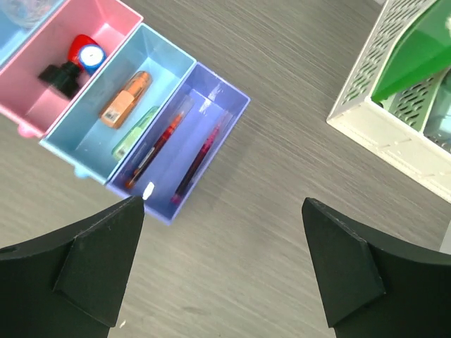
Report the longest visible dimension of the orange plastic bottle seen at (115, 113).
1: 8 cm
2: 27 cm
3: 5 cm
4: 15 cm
1
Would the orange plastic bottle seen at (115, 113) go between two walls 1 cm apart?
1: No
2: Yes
1
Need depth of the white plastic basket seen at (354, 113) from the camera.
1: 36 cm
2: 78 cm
1
